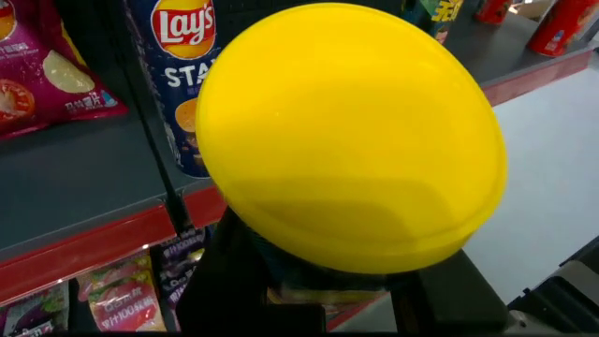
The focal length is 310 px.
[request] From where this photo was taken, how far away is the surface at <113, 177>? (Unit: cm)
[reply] About 32.4cm
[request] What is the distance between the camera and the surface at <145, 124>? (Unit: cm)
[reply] About 38.6cm
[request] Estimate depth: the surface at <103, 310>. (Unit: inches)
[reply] About 23.1in
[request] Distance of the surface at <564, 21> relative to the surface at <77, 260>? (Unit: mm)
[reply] About 836mm
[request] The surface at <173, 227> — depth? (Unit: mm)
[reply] About 314mm
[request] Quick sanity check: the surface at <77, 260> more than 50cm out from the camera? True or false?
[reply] False
